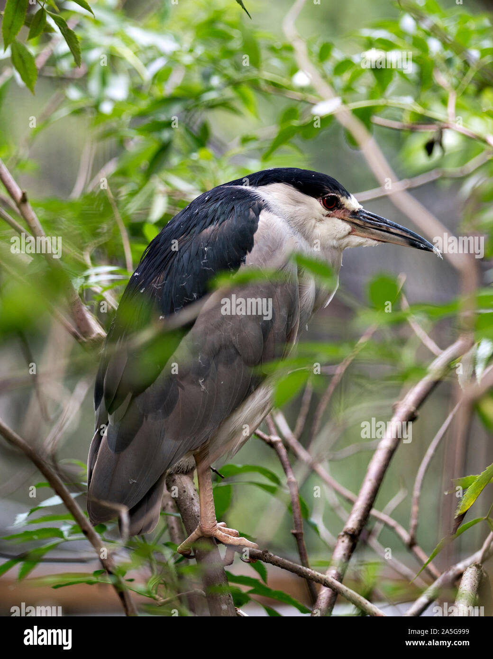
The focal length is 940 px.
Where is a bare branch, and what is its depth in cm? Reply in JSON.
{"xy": [381, 468], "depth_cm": 80.4}
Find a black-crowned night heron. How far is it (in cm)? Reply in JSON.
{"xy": [219, 339], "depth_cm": 85.6}
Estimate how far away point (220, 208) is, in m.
0.86
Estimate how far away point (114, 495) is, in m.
0.80
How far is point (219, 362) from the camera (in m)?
0.86
